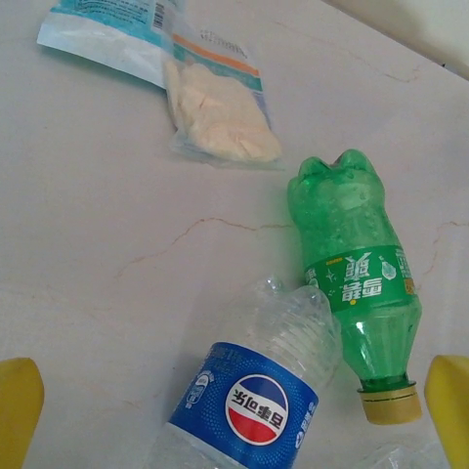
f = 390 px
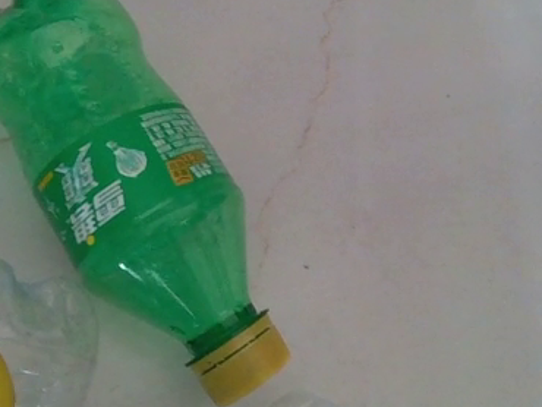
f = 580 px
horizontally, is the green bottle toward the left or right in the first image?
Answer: right
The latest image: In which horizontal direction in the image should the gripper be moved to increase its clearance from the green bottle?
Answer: right
